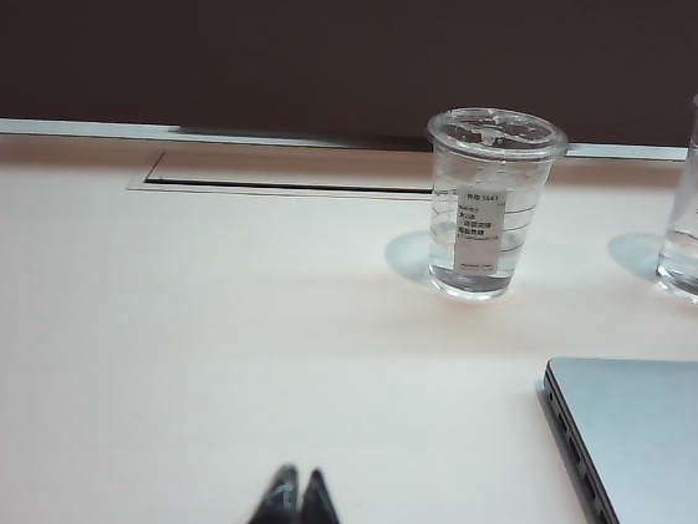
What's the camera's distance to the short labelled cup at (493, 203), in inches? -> 15.4 in.
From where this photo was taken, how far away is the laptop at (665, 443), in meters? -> 0.285 m.
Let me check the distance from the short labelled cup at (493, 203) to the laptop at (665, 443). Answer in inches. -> 7.1 in.
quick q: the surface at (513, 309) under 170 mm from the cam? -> No.
